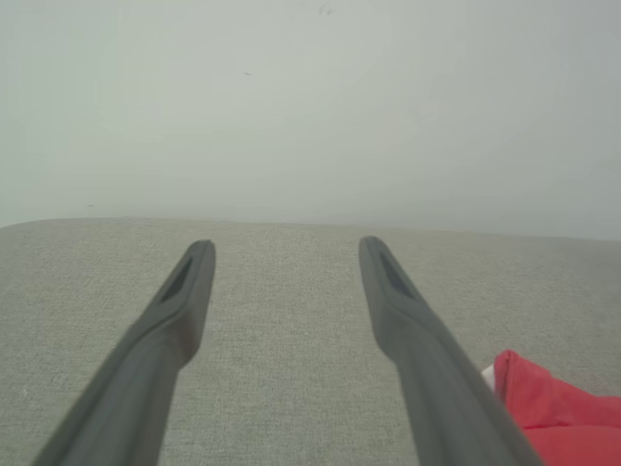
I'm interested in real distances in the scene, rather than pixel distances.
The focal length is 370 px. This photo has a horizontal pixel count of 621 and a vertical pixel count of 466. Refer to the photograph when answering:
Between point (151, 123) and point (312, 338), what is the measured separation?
452mm

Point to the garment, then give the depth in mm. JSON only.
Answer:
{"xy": [612, 444], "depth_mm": 188}

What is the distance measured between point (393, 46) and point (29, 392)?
564mm

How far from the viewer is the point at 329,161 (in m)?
0.604

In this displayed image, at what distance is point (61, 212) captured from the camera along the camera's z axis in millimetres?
634

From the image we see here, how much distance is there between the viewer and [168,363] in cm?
7.3

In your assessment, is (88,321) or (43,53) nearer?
(88,321)

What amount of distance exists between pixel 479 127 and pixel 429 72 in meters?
0.126

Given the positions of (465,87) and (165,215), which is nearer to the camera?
(465,87)

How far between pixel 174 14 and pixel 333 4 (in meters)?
0.220

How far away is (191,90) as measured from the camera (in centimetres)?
54.2

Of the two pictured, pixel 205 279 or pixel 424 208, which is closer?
pixel 205 279

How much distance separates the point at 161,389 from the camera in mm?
69

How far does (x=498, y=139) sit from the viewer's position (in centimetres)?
60.1

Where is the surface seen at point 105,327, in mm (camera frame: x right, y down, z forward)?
(-158, 73, 282)

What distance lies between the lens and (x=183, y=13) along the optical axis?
1.610 ft

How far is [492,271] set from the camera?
0.392 metres

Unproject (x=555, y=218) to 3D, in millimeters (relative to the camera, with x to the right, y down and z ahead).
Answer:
(460, -27, 683)
